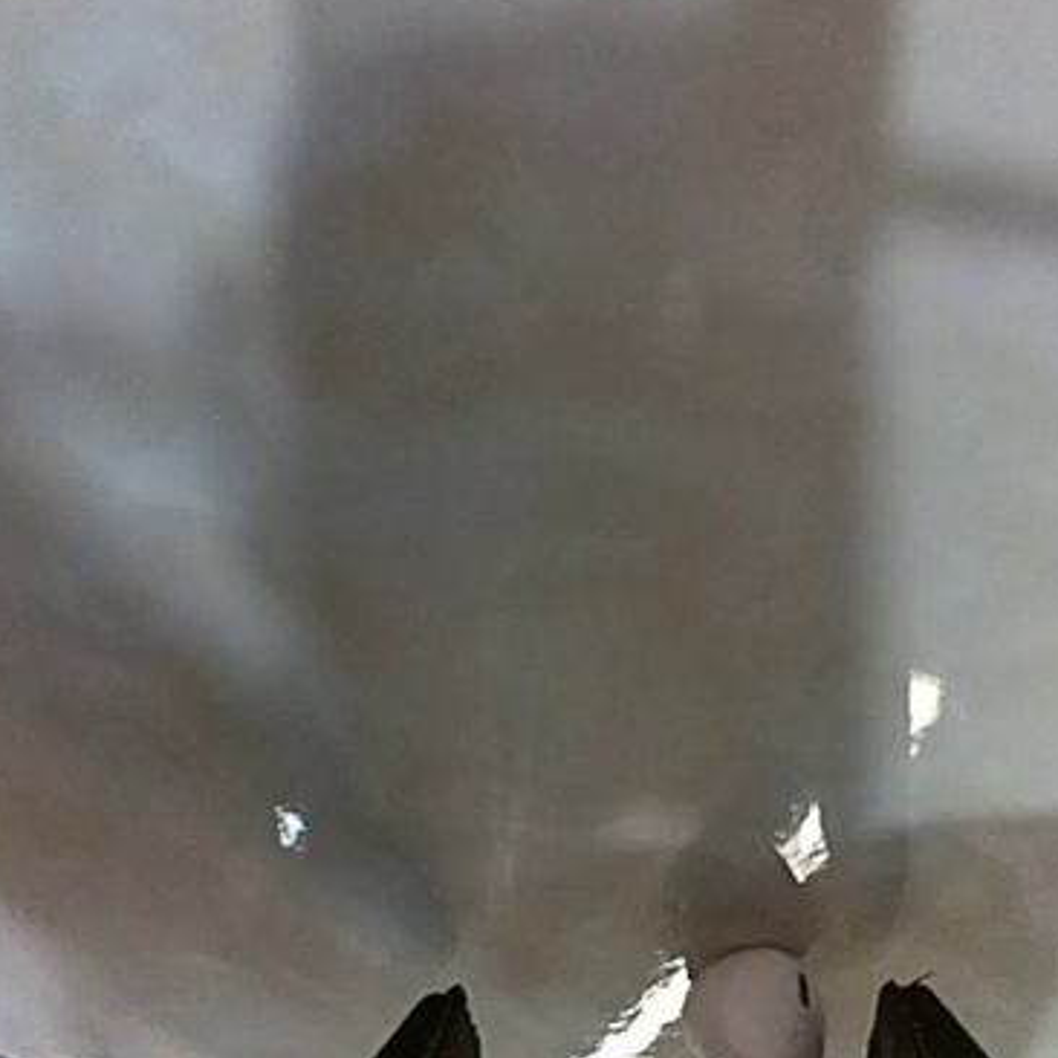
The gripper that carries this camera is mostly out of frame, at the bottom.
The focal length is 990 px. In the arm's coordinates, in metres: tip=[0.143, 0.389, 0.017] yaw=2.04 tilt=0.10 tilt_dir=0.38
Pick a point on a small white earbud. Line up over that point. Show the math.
Small white earbud: pixel (755, 1021)
Spot straight below the gripper: (675, 1024)
Offset right in the image ≈ 0.007 m
Offset up in the image ≈ 0.008 m
Image right, in the arm's axes = (cos(yaw), sin(yaw)) = (cos(2.04), sin(2.04)) = (-0.452, 0.892)
Image up, in the arm's axes = (-sin(yaw), cos(yaw)) = (-0.892, -0.452)
Move = offset right × image right + offset up × image up = 0.007 × (-0.452, 0.892) + 0.008 × (-0.892, -0.452) = (-0.010, 0.003) m
New position = tip + move = (0.143, 0.389) + (-0.010, 0.003) = (0.133, 0.392) m
Length of the move = √((-0.010)² + 0.003²) = 0.010 m
Lined up already (within 0.02 m)? 0.010 < 0.02, so yes
